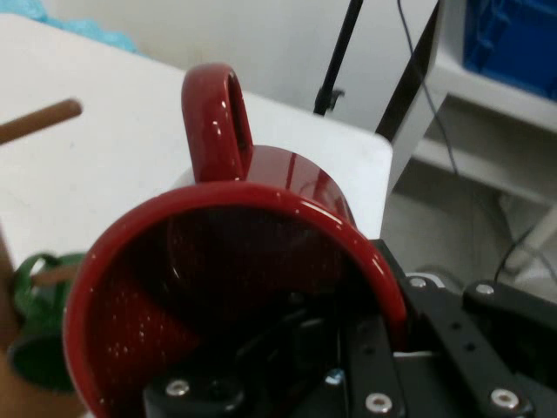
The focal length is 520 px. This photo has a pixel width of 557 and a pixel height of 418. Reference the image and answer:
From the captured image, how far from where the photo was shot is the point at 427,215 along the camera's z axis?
4.765 feet

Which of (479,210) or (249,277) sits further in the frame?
(479,210)

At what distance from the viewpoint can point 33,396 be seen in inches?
16.34

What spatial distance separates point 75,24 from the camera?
83.0cm

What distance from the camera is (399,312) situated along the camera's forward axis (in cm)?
13.8

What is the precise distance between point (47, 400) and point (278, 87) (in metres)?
0.940

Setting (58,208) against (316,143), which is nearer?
(58,208)

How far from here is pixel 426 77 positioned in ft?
3.660

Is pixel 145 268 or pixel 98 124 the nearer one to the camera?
pixel 145 268

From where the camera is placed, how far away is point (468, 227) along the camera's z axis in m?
1.456

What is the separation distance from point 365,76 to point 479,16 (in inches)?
10.16

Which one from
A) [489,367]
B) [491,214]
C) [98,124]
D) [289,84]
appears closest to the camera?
[489,367]

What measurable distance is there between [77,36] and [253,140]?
0.288 m

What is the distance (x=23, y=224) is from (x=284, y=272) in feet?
1.329

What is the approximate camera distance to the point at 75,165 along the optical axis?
1.915 feet

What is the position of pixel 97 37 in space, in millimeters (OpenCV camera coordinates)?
(-281, -265, 825)

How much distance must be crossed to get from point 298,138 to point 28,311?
44.3cm

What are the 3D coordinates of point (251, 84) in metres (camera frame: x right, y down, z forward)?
(-0.063, -0.289, 1.233)

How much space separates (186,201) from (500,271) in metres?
1.395

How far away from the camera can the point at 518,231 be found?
144.7 centimetres

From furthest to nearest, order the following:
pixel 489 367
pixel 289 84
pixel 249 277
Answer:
pixel 289 84 > pixel 249 277 > pixel 489 367

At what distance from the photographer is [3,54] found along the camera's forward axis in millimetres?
671

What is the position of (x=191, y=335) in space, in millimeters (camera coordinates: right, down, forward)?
(-32, 47, 193)
